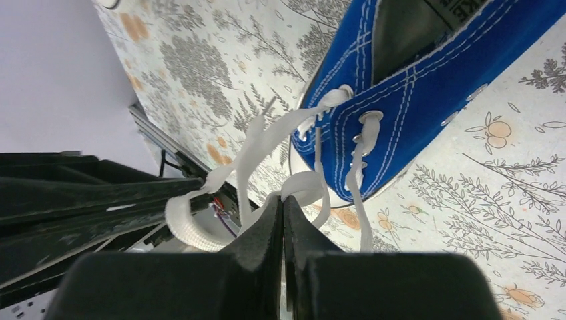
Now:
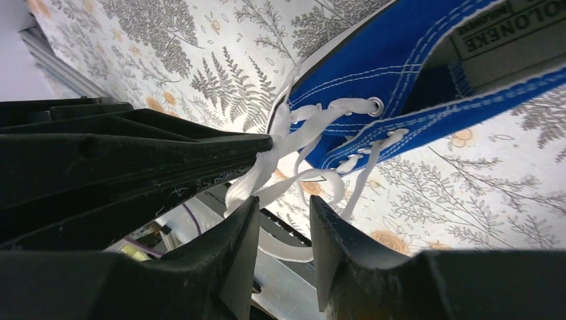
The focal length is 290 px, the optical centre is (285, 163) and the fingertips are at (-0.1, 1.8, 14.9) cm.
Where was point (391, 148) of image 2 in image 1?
[388, 147]
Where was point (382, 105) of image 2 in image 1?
[351, 91]
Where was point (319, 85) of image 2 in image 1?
[314, 94]
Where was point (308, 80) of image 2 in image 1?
[309, 93]
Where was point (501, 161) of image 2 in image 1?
[563, 158]
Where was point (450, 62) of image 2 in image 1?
[440, 38]
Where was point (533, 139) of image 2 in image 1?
out of view
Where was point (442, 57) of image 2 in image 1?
[424, 27]
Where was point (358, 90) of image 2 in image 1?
[333, 83]
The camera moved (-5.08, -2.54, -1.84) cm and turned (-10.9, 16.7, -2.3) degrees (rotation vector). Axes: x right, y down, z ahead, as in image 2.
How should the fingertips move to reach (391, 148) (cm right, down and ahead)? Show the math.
Same point in image 1: (388, 147)
Lens distortion: small
Without the rotation = (388, 147) rotated by (10.9, -16.7, 2.3) degrees = (302, 95)
Disparity in x = 302 - 391 = -89 px
Pixels from centre = 302 - 285 = 17 px
Depth = (focal length * move right - pixels from centre * move ahead) / disparity = (290 * (-5.08) - 17 * (-1.84)) / (-89) = (-1473.2 - (-31.28)) / (-89) = -1441.92 / (-89) = 16.2 cm
Right of the camera = (x - centre x) * depth / focal length = (391 - 285) * 16.2 / 290 = 5.9 cm
Down from the camera = (y - centre y) * depth / focal length = (148 - 163) * 16.2 / 290 = -0.8 cm
From the fingertips = (right, down, depth) - fingertips = (5.9, -0.8, 16.2) - (-0.1, 1.8, 14.9) = (6.0, -2.6, 1.3) cm
Between the fingers? no
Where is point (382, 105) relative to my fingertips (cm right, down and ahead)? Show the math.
Same point in image 1: (351, 91)
Lens distortion: small
Without the rotation = (351, 91) rotated by (10.9, -16.7, 2.3) degrees = (271, 32)
Disparity in x = 271 - 382 = -111 px
Pixels from centre = 271 - 285 = -14 px
Depth = (focal length * move right - pixels from centre * move ahead) / disparity = (290 * (-5.08) - (-14) * (-1.84)) / (-111) = (-1473.2 - 25.76) / (-111) = -1498.96 / (-111) = 13.5 cm
Right of the camera = (x - centre x) * depth / focal length = (382 - 285) * 13.5 / 290 = 4.5 cm
Down from the camera = (y - centre y) * depth / focal length = (105 - 163) * 13.5 / 290 = -2.7 cm
From the fingertips = (right, down, depth) - fingertips = (4.5, -2.7, 13.5) - (-0.1, 1.8, 14.9) = (4.6, -4.5, -1.4) cm
Between the fingers? no
